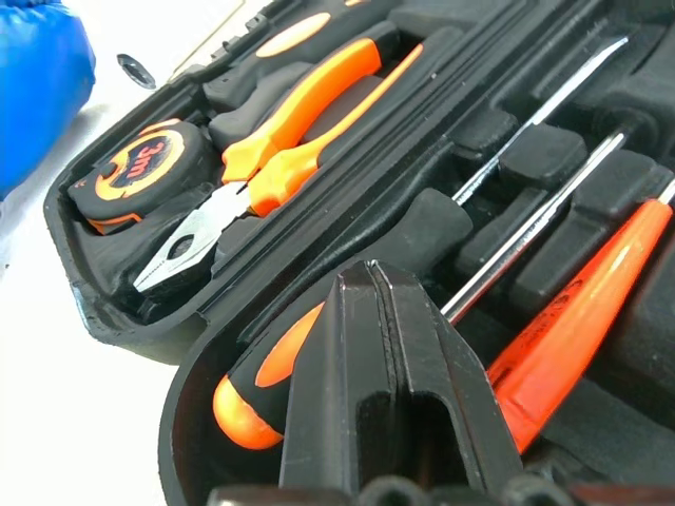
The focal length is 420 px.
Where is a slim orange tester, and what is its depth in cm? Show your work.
Position in the image: (577, 329)
Endpoints: (554, 299), (605, 337)
Span in pixels = sqrt((605 - 554)**2 + (337 - 299)**2) = 64 px
Real span ~ 1.1 cm
Depth = focal length * real span / span in pixels = 420 * 1.1 / 64 = 7.2 cm
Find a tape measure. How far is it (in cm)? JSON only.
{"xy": [131, 169], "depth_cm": 15.9}
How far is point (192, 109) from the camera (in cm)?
19.1
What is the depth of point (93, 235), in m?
0.150
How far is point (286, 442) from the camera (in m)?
0.062
